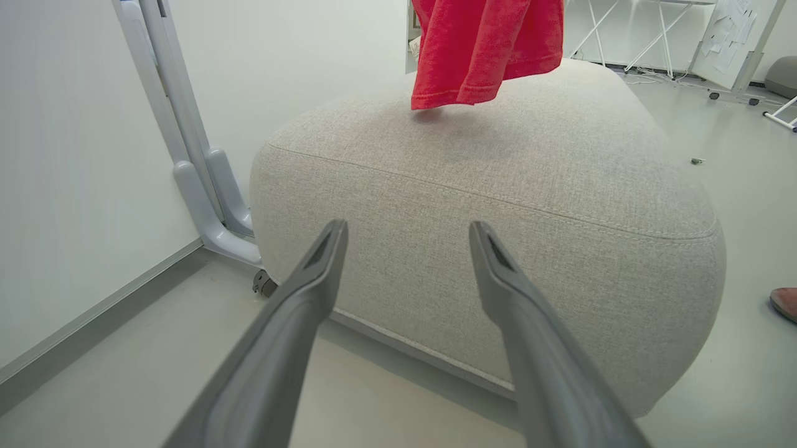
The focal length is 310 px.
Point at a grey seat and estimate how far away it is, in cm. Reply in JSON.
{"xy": [498, 186], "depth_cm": 28.2}
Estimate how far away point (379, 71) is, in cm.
109.5
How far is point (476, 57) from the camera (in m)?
0.288
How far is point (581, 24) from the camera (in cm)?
235.7
